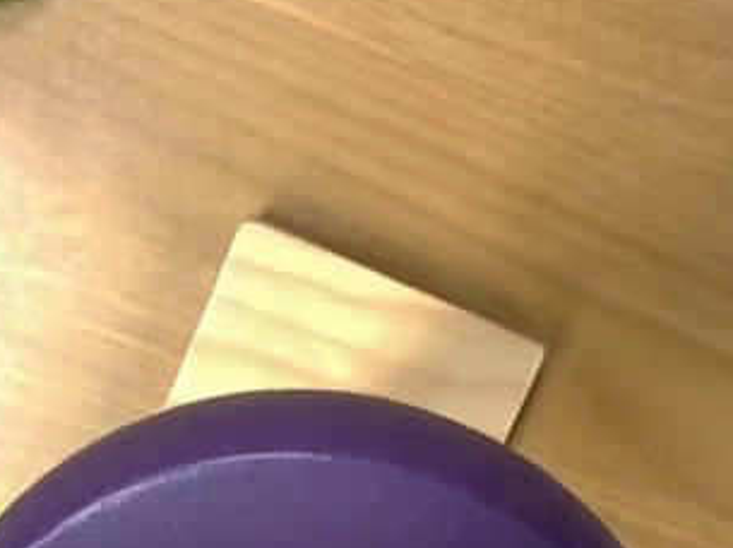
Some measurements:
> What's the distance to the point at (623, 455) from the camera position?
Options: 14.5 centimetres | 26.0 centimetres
26.0 centimetres
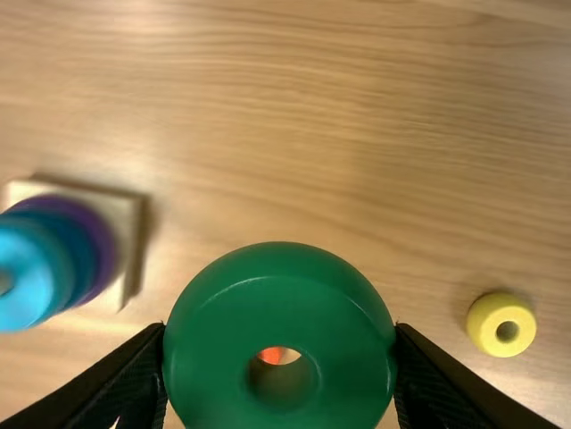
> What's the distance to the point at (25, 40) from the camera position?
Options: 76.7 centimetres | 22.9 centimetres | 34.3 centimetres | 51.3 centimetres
22.9 centimetres
